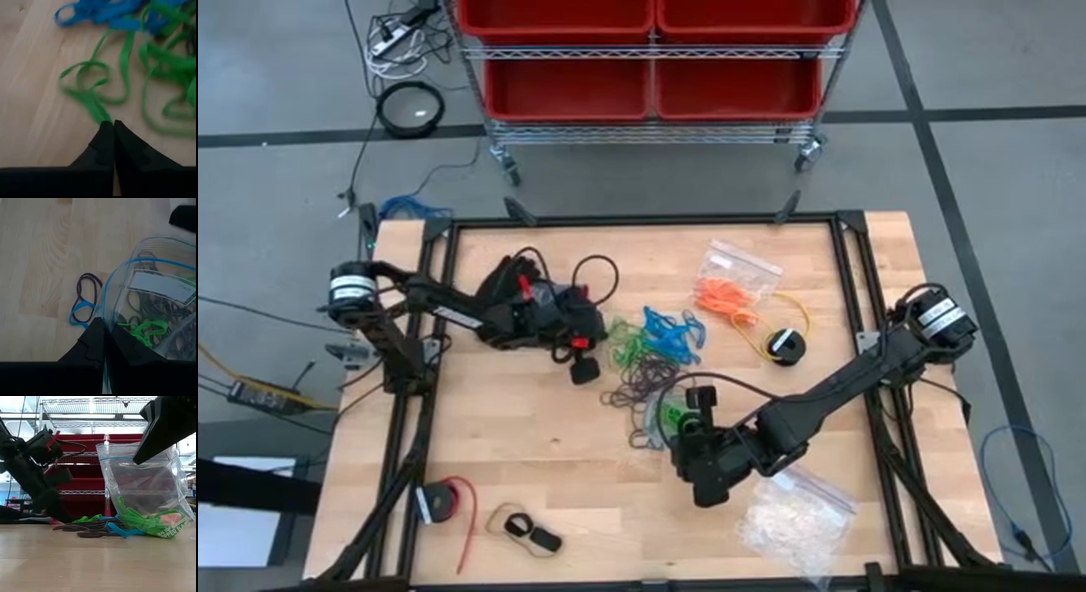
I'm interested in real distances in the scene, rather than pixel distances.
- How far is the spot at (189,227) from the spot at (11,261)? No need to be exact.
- 22cm
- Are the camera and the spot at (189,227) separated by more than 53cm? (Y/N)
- N
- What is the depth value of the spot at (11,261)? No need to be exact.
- 19cm
